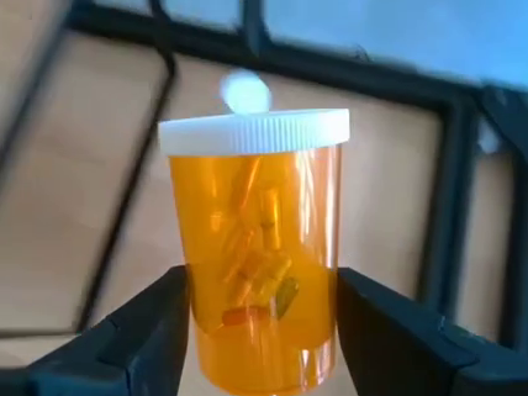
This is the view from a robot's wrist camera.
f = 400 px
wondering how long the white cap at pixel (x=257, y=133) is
About 4.2 centimetres.
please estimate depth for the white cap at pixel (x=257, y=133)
About 8.0 centimetres.
